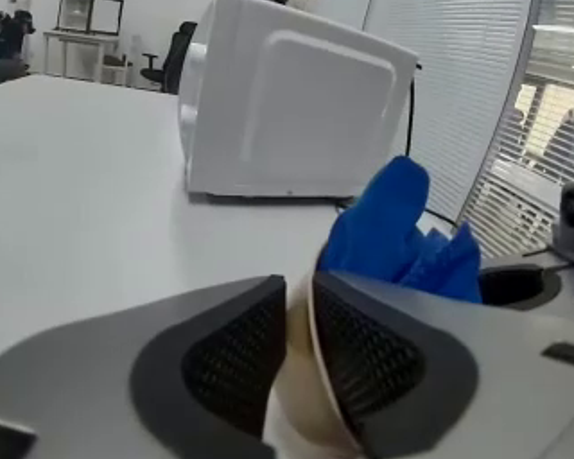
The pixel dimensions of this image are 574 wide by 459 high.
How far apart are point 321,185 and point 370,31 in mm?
1513

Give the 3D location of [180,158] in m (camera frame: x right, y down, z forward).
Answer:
(-0.178, -0.110, 0.417)

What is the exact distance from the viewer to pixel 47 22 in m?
1.950

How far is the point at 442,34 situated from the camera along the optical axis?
0.850 meters

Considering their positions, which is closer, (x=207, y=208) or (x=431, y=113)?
(x=207, y=208)

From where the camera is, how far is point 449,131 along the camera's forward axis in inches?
35.90

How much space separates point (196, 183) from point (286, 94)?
0.503 feet

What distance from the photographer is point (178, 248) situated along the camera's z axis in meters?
0.265

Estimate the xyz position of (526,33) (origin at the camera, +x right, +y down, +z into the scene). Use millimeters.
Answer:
(813, -568, 544)

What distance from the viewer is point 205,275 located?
0.818ft

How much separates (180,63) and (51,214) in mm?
3137

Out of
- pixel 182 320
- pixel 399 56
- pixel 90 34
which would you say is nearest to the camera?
pixel 182 320

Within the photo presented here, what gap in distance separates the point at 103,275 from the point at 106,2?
345.4cm

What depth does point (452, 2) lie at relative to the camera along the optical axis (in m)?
0.755

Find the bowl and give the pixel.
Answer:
(307, 441)

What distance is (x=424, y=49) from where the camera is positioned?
0.956 metres

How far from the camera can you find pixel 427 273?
0.102 metres

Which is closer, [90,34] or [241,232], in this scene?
[241,232]
